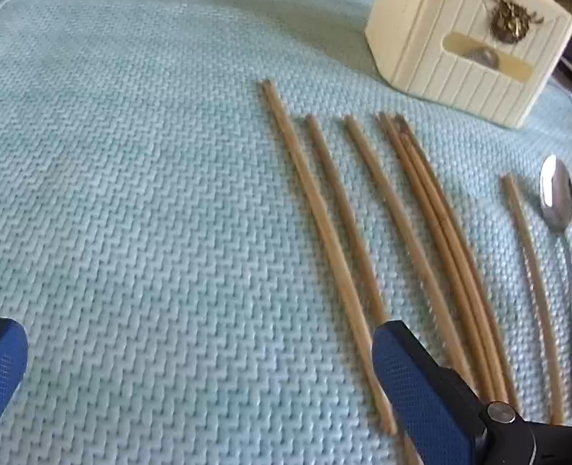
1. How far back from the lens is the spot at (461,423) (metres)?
0.074m.
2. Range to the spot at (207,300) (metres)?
0.167m.
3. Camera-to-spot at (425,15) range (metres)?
0.272m.
